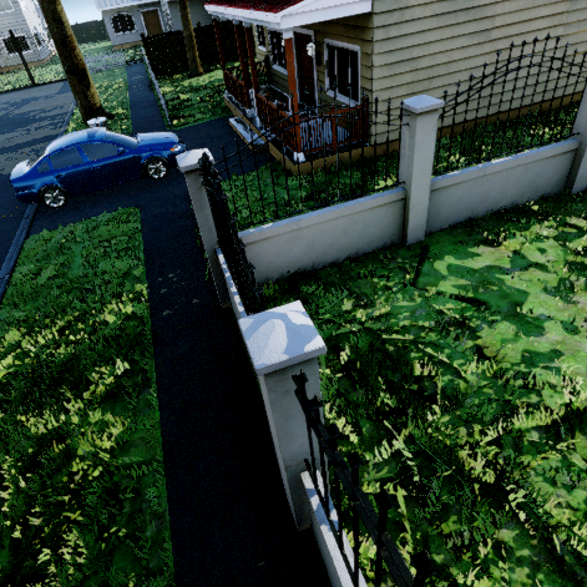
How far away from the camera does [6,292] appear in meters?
7.49

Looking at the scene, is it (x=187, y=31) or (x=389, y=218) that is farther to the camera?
(x=187, y=31)

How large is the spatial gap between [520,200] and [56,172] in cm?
1040

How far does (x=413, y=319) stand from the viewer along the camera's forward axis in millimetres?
5699

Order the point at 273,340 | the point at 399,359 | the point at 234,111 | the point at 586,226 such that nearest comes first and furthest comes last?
the point at 273,340
the point at 399,359
the point at 586,226
the point at 234,111

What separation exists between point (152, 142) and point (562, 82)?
35.6ft

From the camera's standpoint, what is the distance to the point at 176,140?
34.5 feet

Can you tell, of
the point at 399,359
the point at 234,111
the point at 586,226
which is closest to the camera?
the point at 399,359

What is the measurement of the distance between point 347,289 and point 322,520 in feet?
12.4

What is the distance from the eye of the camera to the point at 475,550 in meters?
3.73

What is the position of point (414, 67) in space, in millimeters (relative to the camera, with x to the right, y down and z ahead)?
(2686, -5072, 8697)

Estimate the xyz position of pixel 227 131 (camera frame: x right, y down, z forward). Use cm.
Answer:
(-220, -541, 1264)

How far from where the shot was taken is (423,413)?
4680 millimetres

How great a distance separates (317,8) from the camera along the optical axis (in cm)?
728

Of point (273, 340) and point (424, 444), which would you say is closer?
point (273, 340)

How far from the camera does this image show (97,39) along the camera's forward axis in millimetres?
42362

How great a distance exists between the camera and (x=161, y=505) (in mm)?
4234

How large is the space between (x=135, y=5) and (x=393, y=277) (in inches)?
1526

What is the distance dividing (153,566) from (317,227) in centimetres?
458

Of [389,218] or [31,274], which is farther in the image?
[31,274]

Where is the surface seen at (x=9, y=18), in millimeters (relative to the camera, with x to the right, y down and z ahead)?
(-23253, -22588, 29055)

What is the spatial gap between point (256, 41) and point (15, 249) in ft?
50.7

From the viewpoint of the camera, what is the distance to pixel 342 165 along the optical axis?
9.59 meters
